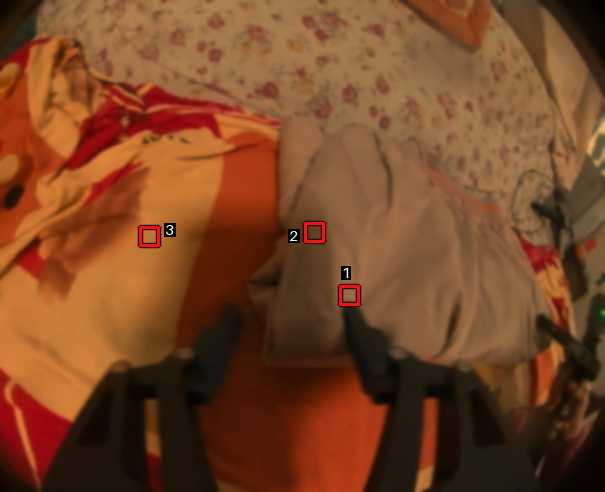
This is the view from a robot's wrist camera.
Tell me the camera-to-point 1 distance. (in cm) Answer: 10.8
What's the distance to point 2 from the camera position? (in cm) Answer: 12.1
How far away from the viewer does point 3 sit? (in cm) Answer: 12.2
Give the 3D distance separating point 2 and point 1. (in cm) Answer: 3.7
